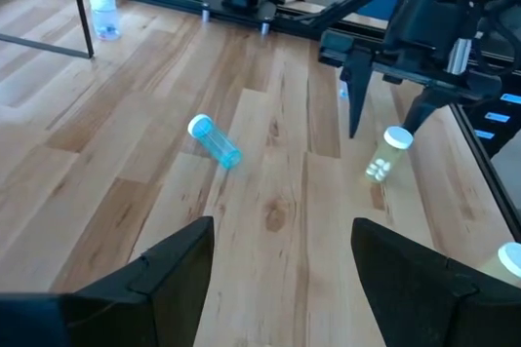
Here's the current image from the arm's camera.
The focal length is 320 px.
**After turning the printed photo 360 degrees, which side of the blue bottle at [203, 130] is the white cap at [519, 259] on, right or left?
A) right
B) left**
A) right

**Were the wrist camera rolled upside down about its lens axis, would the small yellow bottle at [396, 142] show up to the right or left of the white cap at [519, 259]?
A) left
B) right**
B) right

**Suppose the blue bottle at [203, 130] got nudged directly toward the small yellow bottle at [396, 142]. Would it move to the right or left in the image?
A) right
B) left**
A) right

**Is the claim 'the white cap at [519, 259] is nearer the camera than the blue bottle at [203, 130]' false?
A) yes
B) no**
B) no

